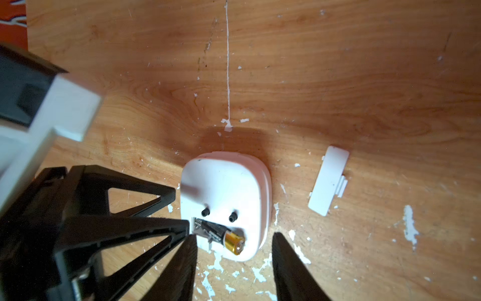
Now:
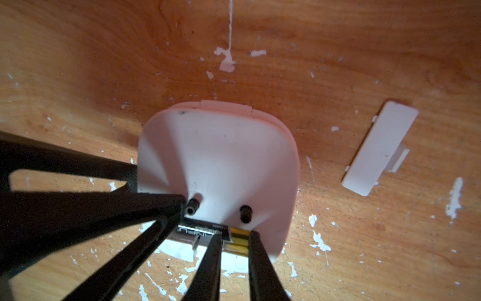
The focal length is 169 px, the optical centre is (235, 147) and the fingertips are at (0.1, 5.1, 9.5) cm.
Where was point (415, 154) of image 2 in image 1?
[361, 184]
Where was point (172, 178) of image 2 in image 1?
[195, 195]
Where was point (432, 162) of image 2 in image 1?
[378, 191]
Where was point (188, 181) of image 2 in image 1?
[203, 197]
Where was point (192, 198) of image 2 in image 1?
[206, 207]
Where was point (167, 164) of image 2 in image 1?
[193, 188]
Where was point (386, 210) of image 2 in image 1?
[350, 231]
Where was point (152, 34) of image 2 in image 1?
[191, 114]
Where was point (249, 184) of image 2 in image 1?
[235, 201]
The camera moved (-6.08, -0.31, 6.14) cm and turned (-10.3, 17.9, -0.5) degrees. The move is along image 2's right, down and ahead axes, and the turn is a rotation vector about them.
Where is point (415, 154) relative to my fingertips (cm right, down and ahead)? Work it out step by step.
In image 1: (361, 184)
Lens distortion: small
Corrected for the turn = (361, 184) rotated by (10.3, -17.9, 0.5) degrees = (291, 150)
Shift in x = 291 − 415 = -124 px
Pixels from centre = 291 − 235 = 56 px
Depth = (focal length × move right − pixels from centre × move ahead) / shift = (169 × (-6.08) − 56 × 6.14) / (-124) = (-1027.52 − 343.84) / (-124) = -1371.36 / (-124) = 11.1 cm
Right of the camera = (x − centre x) × depth / focal length = (415 − 235) × 11.1 / 169 = 11.8 cm
Down from the camera = (y − centre y) × depth / focal length = (154 − 147) × 11.1 / 169 = 0.5 cm
From the fingertips = (right, down, depth) − fingertips = (11.8, 0.5, 11.1) − (0.1, 5.1, 9.5) = (11.7, -4.6, 1.6) cm
Would the fingertips close on that exact spot? no
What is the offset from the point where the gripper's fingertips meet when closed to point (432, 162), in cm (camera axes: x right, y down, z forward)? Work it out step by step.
In image 1: (378, 191)
Lens distortion: small
Corrected for the turn = (378, 191) rotated by (10.3, -17.9, 0.5) degrees = (302, 156)
Shift in x = 302 − 432 = -130 px
Pixels from centre = 302 − 235 = 67 px
Depth = (focal length × move right − pixels from centre × move ahead) / shift = (169 × (-6.08) − 67 × 6.14) / (-130) = (-1027.52 − 411.38) / (-130) = -1438.9 / (-130) = 11.1 cm
Right of the camera = (x − centre x) × depth / focal length = (432 − 235) × 11.1 / 169 = 12.9 cm
Down from the camera = (y − centre y) × depth / focal length = (162 − 147) × 11.1 / 169 = 1.0 cm
From the fingertips = (right, down, depth) − fingertips = (12.9, 1.0, 11.1) − (0.1, 5.1, 9.5) = (12.8, -4.1, 1.6) cm
Would the fingertips close on that exact spot? no
